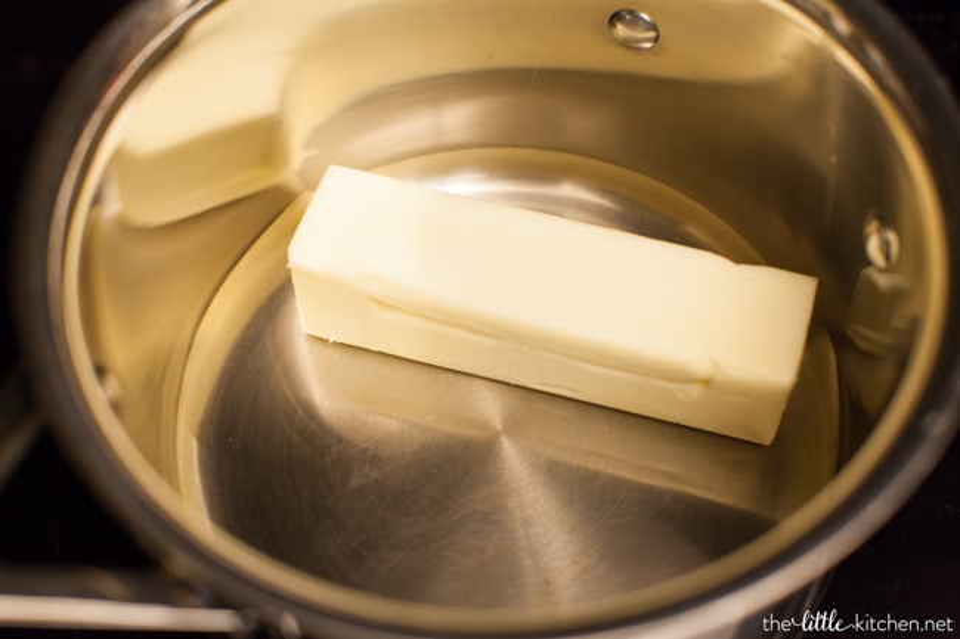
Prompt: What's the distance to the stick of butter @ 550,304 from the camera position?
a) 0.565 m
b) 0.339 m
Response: b

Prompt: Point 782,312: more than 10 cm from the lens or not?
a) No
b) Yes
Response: b

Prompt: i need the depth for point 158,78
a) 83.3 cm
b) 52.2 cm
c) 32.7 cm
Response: c

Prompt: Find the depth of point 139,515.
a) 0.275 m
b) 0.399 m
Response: a

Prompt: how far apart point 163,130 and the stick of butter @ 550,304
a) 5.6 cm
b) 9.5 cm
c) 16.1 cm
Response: b

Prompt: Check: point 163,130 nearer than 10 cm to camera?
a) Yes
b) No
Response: b

